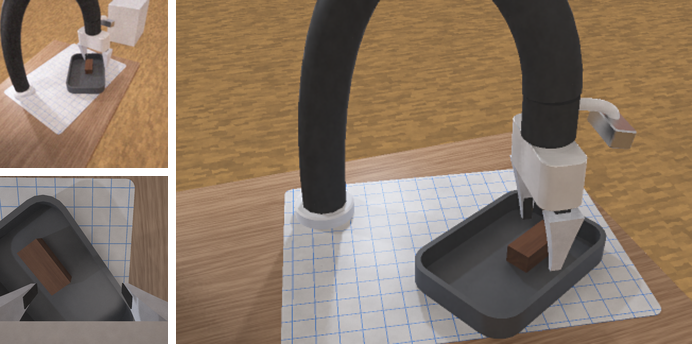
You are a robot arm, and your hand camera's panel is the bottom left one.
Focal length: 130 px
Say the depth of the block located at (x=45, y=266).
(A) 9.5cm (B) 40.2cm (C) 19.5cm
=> C
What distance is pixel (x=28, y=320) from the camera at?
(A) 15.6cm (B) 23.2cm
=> B
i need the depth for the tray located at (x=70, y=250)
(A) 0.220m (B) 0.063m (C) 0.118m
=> A
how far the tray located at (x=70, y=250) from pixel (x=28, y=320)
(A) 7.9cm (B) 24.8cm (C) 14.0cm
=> C
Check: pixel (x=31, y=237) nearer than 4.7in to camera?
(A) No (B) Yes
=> A
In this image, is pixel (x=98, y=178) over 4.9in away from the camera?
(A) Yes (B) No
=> A
